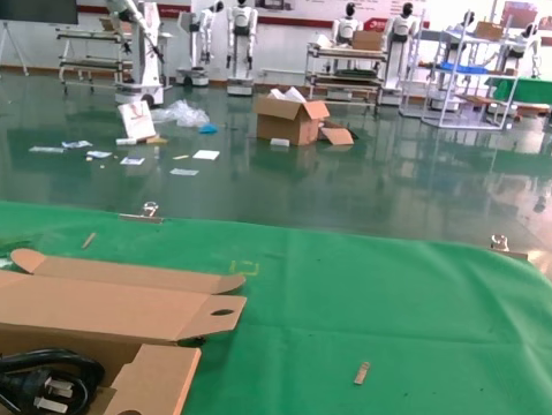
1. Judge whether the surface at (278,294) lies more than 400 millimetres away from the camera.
Yes
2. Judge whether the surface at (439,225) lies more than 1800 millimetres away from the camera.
Yes
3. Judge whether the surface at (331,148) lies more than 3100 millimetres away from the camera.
Yes
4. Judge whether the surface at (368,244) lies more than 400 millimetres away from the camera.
Yes
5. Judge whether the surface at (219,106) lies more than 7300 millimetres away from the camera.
No
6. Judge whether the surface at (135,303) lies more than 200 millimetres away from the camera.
Yes
